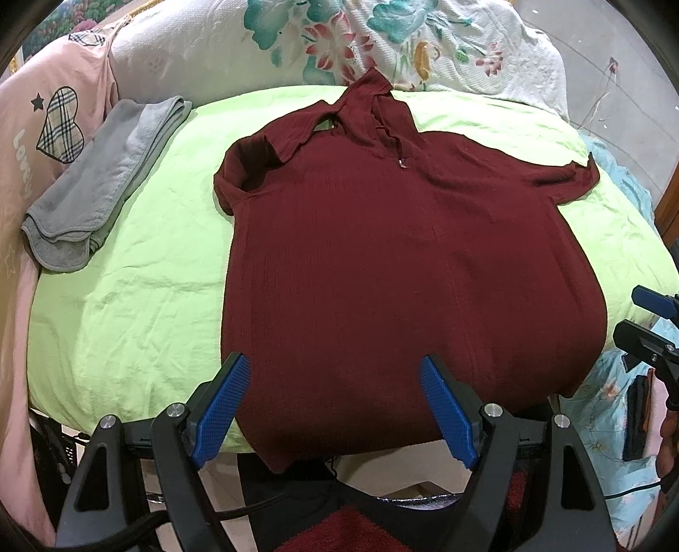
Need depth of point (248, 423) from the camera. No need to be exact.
About 18cm.
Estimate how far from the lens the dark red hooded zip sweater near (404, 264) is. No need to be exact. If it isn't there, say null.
About 27cm.
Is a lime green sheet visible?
Yes.
